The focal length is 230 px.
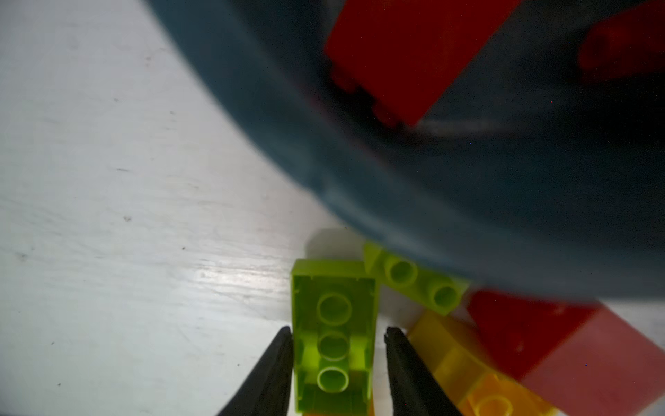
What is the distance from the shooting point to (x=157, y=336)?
10.9 cm

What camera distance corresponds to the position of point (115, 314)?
106mm

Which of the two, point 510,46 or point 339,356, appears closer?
point 510,46

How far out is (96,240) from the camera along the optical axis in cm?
9.6

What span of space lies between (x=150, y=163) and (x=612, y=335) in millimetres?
160

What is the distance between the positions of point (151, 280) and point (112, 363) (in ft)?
0.171

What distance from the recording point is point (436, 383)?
6.7 cm

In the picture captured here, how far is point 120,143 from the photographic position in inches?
3.38

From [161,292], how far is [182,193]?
0.045 meters

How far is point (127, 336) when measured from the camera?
0.357ft

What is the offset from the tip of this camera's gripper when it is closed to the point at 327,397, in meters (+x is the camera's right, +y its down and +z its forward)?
(-0.003, 0.027, 0.005)

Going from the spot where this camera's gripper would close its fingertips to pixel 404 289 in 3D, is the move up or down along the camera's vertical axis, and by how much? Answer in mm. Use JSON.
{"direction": "up", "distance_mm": 25}

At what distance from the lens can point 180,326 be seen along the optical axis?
0.107 metres

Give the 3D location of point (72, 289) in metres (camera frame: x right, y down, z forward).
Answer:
(-0.117, 0.034, 0.103)

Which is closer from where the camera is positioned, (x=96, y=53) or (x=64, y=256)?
(x=96, y=53)

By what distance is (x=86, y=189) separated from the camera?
0.091 metres

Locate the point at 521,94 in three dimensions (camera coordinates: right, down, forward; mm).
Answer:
(58, -33, 73)

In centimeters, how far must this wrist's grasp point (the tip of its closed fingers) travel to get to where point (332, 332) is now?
0.6

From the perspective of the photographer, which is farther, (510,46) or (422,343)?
(422,343)

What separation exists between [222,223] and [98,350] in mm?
92

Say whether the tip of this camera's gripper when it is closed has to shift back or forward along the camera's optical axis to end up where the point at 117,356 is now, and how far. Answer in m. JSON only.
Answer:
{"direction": "forward", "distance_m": 0.018}

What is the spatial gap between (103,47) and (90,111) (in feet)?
0.070

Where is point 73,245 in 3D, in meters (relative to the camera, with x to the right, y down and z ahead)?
(-0.110, 0.016, 0.097)

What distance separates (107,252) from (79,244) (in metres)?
0.011

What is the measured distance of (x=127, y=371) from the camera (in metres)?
0.115
